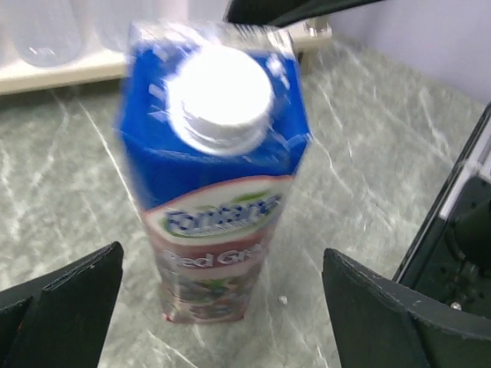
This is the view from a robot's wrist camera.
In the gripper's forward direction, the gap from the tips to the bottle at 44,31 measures 25.7 centimetres.
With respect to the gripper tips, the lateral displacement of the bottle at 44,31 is 18.0 centimetres left.
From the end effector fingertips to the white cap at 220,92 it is 7.1 centimetres.
